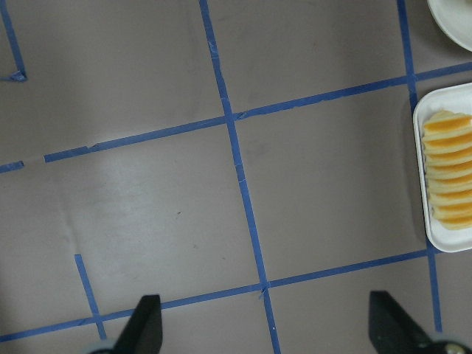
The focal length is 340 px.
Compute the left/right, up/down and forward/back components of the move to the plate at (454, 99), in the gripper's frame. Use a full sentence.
Using the gripper's own axes, the move from the fingertips to the plate at (454, 99) is 10.6 in right, 5.0 in up and 11.8 in forward.
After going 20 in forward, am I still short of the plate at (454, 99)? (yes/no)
no
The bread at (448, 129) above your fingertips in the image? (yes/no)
Yes.
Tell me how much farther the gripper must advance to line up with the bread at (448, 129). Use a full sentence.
Depth-wise, along the approach, the bread lies in front of the fingers by 10.4 in.
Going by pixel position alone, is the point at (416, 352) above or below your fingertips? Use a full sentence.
In the shot, the point at (416, 352) is below the fingertips.
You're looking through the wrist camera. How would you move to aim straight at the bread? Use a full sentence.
The sideways and vertical offset from the gripper's axis to the bread is 9.5 in right and 3.4 in up.
